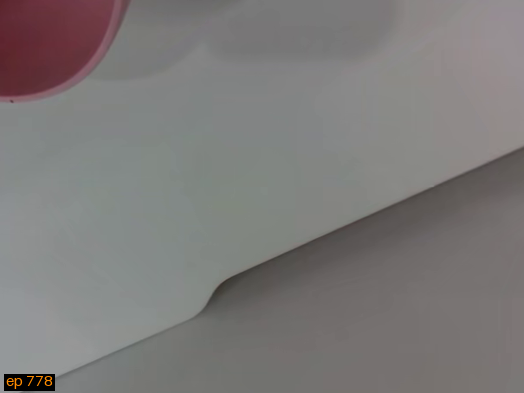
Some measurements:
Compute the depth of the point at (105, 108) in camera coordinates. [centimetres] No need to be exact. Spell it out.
Thirty-four centimetres

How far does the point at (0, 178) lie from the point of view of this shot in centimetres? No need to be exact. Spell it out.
Thirty-seven centimetres

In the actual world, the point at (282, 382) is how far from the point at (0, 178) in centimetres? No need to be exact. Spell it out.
Twenty-four centimetres

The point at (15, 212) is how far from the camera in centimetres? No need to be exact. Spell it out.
Thirty-nine centimetres

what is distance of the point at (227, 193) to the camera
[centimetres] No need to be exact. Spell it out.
Thirty-eight centimetres

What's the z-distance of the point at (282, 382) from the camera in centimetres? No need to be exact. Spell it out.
Thirty-six centimetres

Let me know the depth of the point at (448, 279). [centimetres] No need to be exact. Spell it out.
Thirty-four centimetres

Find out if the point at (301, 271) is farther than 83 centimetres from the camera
Nope

